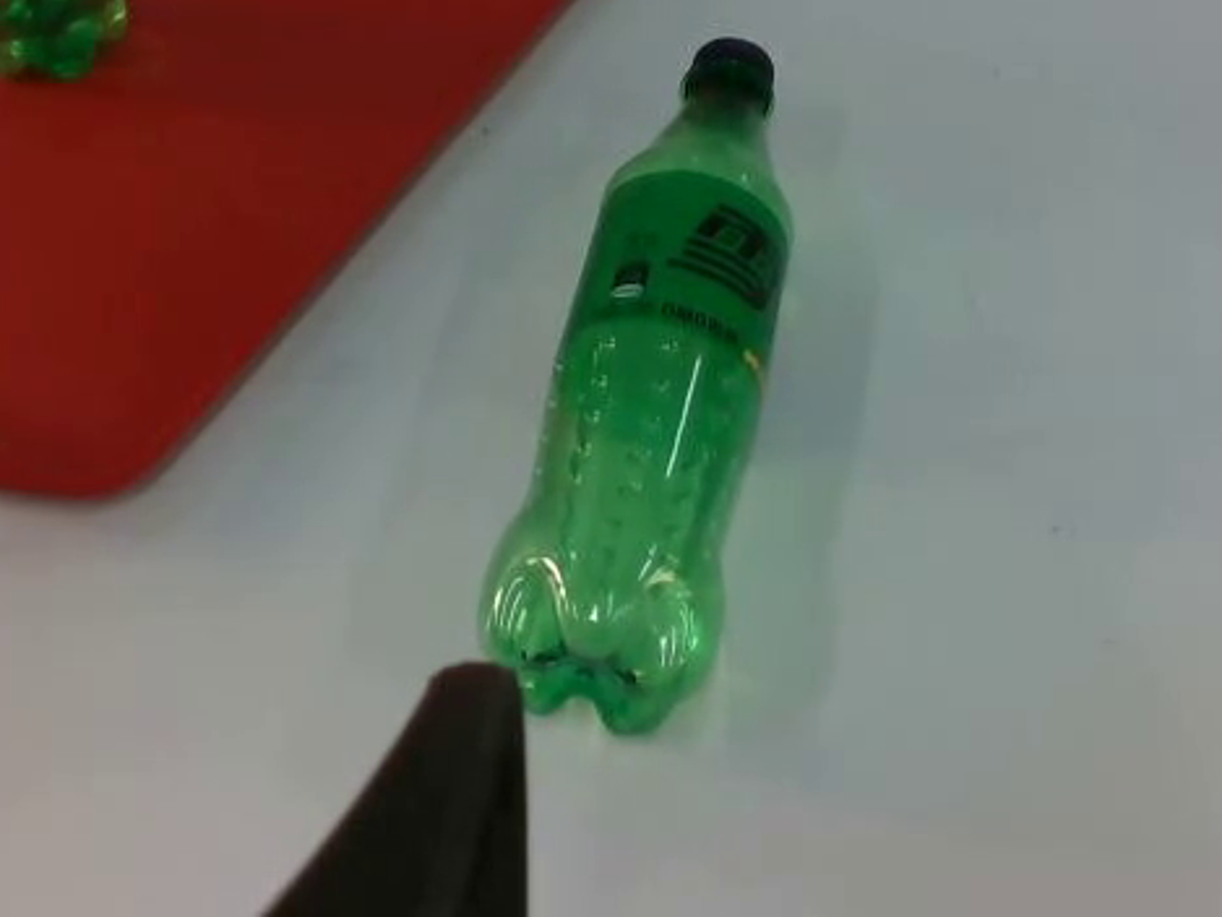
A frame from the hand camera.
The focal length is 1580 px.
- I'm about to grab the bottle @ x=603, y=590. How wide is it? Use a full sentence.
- Edge to edge, the bottle @ x=603, y=590 spans 5.7 centimeters.
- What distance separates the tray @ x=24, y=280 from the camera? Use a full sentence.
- From the viewpoint of this photo, the tray @ x=24, y=280 is 53.4 centimeters away.
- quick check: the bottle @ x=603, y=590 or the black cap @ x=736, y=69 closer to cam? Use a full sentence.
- In the depth comparison of the bottle @ x=603, y=590 and the black cap @ x=736, y=69, the closer one is the bottle.
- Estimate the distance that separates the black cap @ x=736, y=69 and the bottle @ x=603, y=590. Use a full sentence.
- The distance separating the black cap @ x=736, y=69 and the bottle @ x=603, y=590 is roughly 20.6 centimeters.
